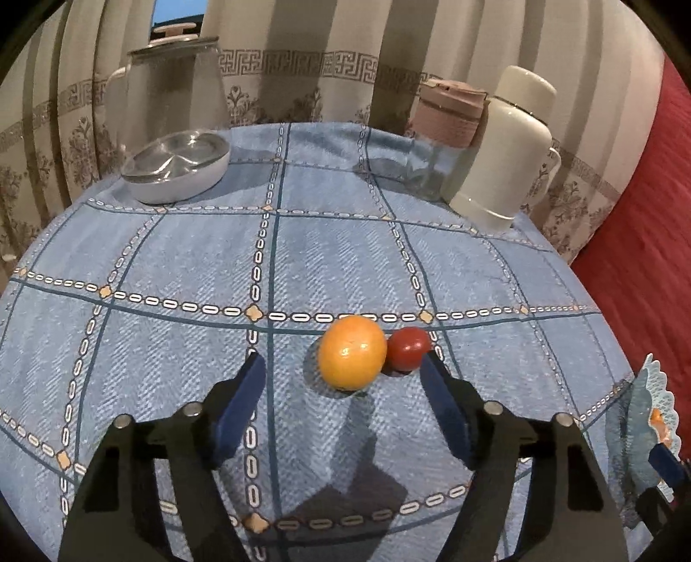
width of the orange-yellow fruit @ <351, 358> = 36 millimetres
nearer of the white jug @ <488, 186> and the red round fruit @ <409, 344> = the red round fruit
the orange-yellow fruit @ <351, 358> range from camera = 133 millimetres
